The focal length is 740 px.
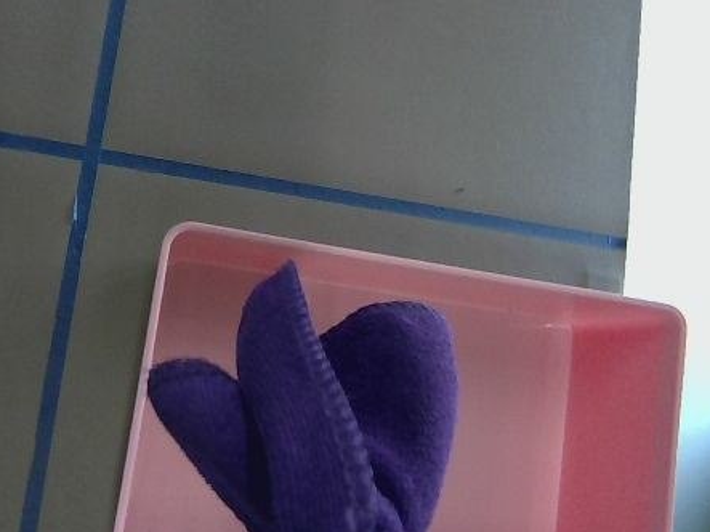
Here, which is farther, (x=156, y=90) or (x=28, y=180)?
(x=156, y=90)

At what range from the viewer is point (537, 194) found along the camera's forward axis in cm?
56.7

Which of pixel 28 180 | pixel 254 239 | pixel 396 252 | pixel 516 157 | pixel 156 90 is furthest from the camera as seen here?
pixel 516 157

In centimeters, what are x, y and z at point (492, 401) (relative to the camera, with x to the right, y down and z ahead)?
(9.7, 9.6, 53.8)

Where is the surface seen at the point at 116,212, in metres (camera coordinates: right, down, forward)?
(-0.154, -0.035, 0.468)

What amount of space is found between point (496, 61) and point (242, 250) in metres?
0.26

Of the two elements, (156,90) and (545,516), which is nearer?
(156,90)

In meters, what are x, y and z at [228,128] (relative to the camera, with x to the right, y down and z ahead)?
(-0.086, -0.093, 0.496)

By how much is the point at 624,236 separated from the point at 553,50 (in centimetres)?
15.3

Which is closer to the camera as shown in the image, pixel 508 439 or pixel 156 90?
pixel 156 90

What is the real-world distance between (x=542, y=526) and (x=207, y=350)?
0.885ft

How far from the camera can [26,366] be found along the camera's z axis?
445 mm

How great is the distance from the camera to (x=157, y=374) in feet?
0.67

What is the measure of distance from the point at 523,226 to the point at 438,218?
68 millimetres

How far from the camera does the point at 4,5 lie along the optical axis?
1.490 ft

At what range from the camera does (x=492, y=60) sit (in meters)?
0.56

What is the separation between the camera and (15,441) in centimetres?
44.0

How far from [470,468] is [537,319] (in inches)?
4.60

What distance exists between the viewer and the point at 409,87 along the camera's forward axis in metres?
0.54

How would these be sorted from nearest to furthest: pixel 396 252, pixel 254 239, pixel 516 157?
pixel 254 239, pixel 396 252, pixel 516 157

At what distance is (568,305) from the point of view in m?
0.49

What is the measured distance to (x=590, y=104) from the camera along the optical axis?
587 mm

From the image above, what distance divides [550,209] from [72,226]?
34.4cm
